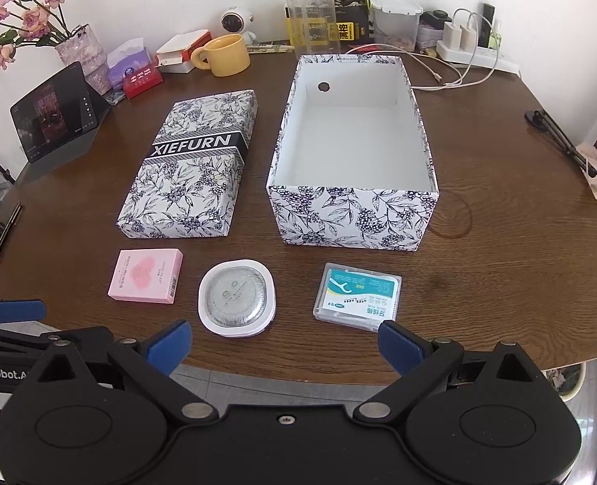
How far back from the lens is the spot at <138, 59> (m)?
Answer:
Roughly 0.658 metres.
How far back from the lens is the open box at <354, 143> (m)?
Answer:
Roughly 0.425 metres.
How far back from the lens is the spot at <257, 214> (m)?
Answer:
Roughly 0.386 metres.
How far back from the lens is the spot at <490, 242> (m)?
Answer:
Roughly 0.325 metres.
